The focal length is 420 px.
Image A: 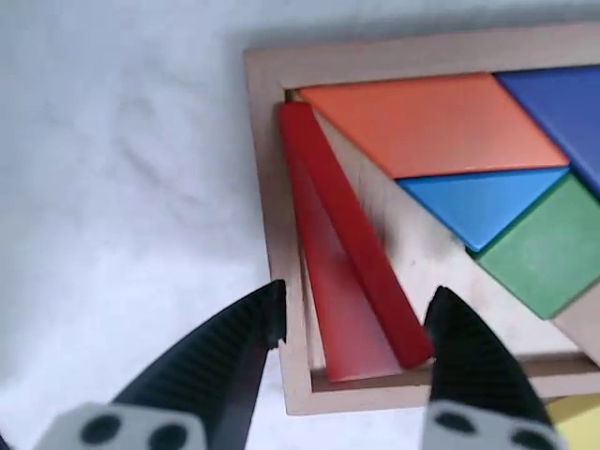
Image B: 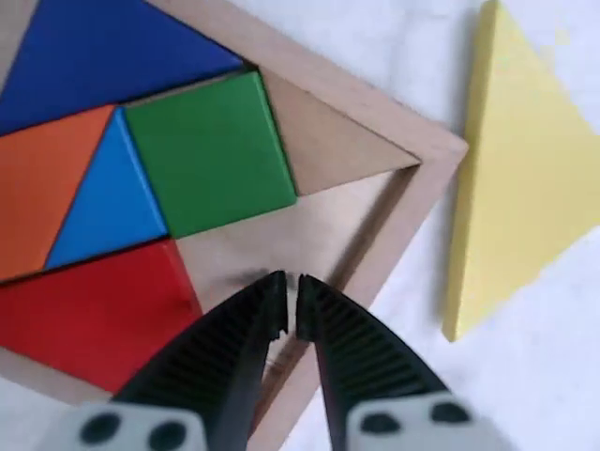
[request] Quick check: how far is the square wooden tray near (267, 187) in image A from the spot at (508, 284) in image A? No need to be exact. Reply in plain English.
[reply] Around 0.08 metres, point to point.
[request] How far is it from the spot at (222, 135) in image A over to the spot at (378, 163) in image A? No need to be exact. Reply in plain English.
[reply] My estimate is 0.05 metres.
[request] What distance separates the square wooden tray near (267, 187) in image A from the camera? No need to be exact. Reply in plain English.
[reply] Looks like 0.12 metres.
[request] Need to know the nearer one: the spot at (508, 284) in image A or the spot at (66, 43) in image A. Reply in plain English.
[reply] The closer one is the spot at (66, 43) in image A.
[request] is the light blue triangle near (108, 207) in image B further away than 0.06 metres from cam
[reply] yes
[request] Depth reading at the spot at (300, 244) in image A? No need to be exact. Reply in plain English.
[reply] Around 0.13 metres.
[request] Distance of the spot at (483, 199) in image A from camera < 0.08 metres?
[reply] no
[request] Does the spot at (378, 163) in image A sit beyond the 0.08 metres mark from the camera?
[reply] yes
